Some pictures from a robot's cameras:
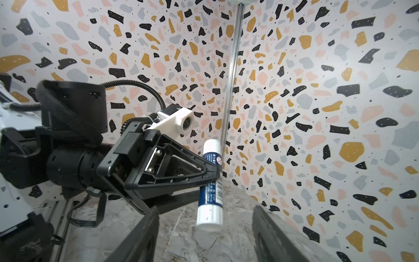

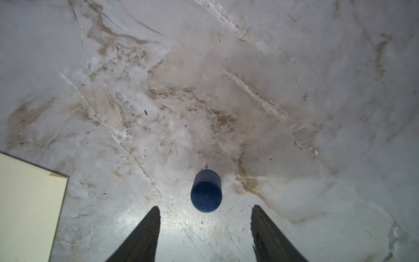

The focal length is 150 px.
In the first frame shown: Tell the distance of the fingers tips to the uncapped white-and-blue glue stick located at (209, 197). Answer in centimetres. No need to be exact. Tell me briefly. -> Approximately 5 cm.
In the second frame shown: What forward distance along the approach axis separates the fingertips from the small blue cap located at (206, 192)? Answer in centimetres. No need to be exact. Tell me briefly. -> Roughly 2 cm ahead of the tips.
